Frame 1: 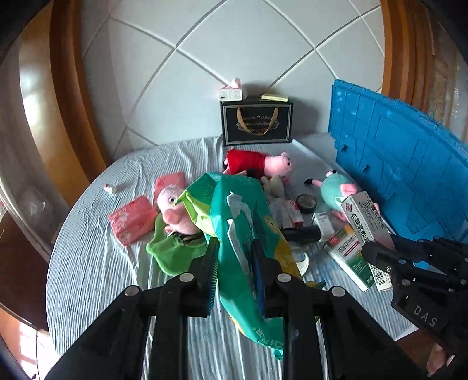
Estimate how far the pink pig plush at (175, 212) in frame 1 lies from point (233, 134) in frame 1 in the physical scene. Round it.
44 cm
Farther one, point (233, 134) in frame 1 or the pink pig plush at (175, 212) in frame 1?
Point (233, 134) in frame 1
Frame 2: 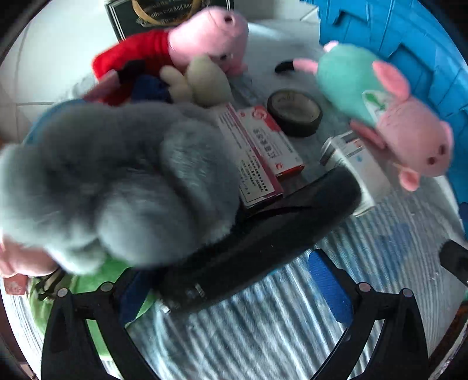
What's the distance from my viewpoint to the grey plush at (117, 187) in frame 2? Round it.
6 cm
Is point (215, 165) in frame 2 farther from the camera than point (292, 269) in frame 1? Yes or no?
No
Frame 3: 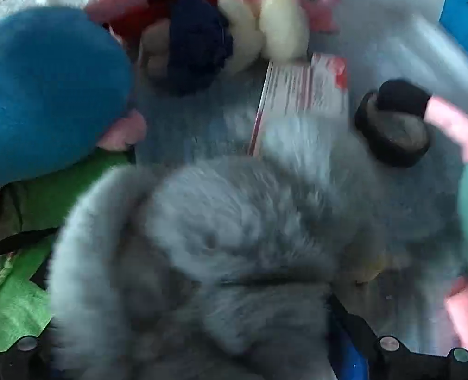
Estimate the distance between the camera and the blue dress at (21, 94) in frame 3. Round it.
8 cm
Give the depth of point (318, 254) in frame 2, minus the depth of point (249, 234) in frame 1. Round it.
-3 cm
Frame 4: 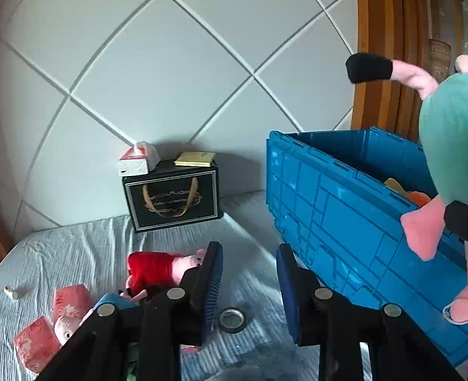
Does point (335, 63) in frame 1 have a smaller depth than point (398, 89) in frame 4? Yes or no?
Yes
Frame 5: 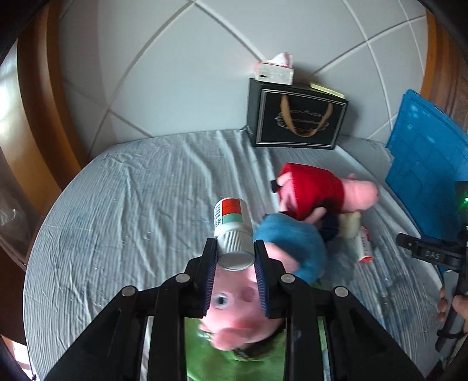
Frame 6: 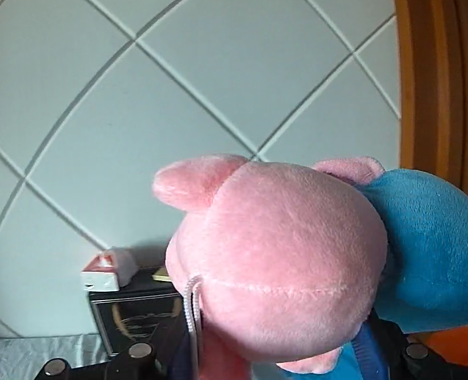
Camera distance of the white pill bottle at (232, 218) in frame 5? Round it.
11 cm
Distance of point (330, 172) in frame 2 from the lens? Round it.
11 cm
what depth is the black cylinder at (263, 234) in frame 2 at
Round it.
9 cm
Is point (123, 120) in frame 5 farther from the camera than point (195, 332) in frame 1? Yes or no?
Yes
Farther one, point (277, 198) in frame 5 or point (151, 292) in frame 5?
Point (277, 198) in frame 5
